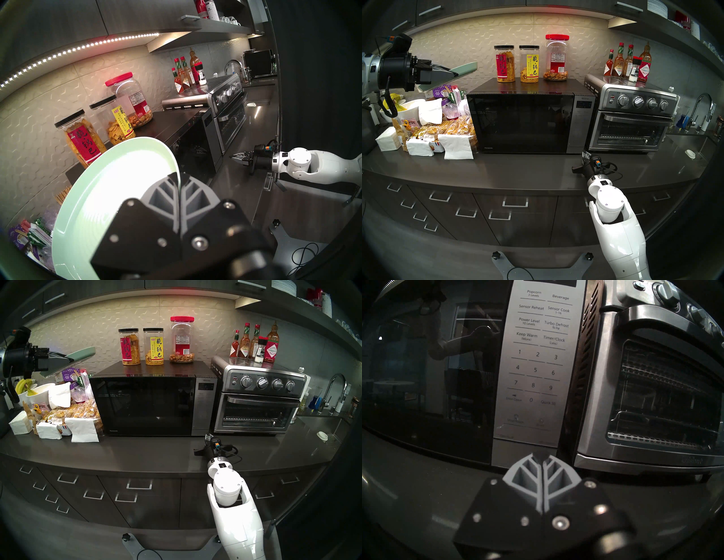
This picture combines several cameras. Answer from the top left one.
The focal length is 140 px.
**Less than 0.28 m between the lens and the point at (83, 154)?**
No.

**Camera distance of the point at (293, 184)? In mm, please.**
~1255 mm.

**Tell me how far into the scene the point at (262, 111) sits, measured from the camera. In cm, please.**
~102.2 cm.

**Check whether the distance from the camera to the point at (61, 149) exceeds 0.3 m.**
Yes.

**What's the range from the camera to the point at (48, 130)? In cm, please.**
~43.9 cm.

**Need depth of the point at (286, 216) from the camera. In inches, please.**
~40.7 in.

